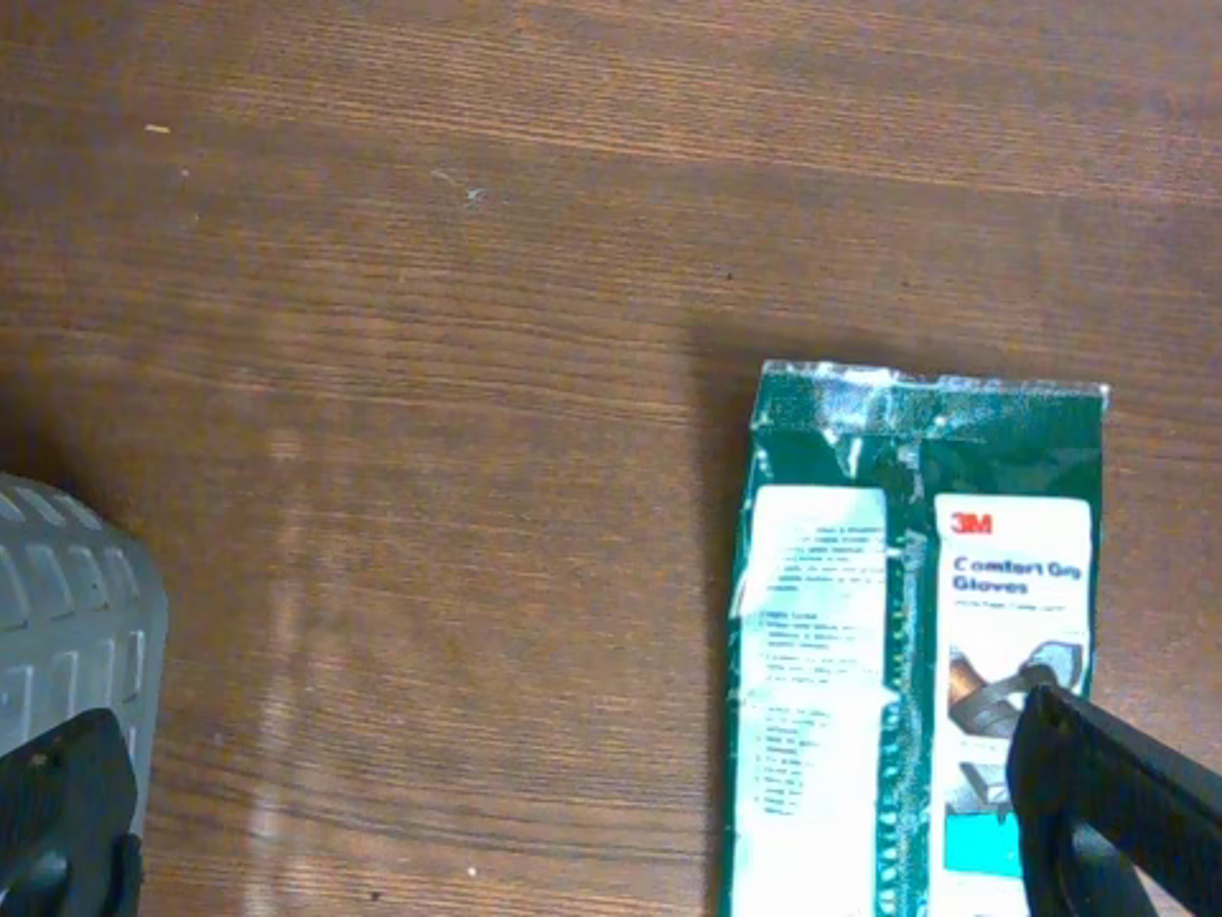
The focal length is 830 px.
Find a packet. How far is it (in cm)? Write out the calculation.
Pixel: (920, 508)
Edge pixels: (728, 637), (1089, 659)
Apparent size = √((1089 − 728)² + (659 − 637)²) = 362 px
Real size ≈ 13.0 cm
Distance = focal length × real size ÷ apparent size = 830 × 13.0 ÷ 362 = 29.8 cm
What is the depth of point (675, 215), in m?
0.320
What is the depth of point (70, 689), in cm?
21.7
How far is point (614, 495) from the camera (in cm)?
31.4
